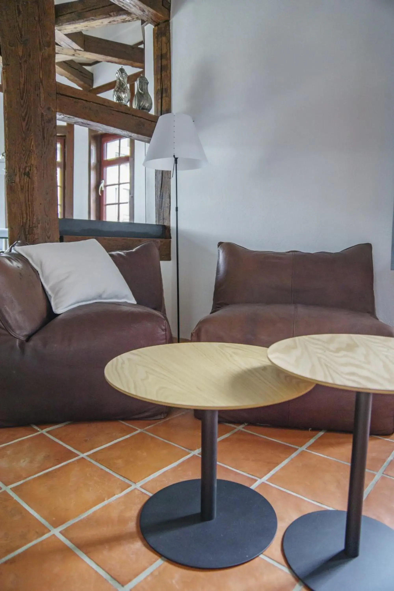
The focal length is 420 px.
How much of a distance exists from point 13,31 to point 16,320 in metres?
1.89

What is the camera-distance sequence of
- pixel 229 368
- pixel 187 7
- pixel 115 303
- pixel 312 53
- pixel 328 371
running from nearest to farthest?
pixel 328 371 < pixel 229 368 < pixel 115 303 < pixel 312 53 < pixel 187 7

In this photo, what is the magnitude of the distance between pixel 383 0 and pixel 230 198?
1.46 meters

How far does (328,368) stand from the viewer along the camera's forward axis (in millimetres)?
1046

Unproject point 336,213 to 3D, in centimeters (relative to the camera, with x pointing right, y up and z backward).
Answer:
(88, 52, -265)

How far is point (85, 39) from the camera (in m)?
4.11

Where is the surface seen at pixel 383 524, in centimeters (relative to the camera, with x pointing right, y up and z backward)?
(56, -69, -126)

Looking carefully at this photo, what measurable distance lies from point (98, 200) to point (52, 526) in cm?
476

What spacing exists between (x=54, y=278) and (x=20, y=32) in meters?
1.63

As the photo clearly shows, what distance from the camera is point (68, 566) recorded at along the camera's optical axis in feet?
3.62

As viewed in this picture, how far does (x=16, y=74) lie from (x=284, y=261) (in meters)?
1.99

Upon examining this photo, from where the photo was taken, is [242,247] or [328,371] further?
[242,247]

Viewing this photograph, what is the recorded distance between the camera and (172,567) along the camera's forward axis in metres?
1.11

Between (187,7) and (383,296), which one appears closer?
(383,296)

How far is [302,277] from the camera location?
94.0 inches

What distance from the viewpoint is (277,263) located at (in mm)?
2455

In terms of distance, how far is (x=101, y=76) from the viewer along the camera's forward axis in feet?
17.4

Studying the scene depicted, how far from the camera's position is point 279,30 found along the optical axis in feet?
9.21

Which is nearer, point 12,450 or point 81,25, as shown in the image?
point 12,450

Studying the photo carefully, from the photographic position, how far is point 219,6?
10.1ft

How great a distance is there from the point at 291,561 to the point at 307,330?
3.30 ft

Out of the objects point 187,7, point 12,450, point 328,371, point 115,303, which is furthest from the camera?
point 187,7

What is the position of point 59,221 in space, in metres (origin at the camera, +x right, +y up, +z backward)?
(-0.92, 0.49, -2.80)
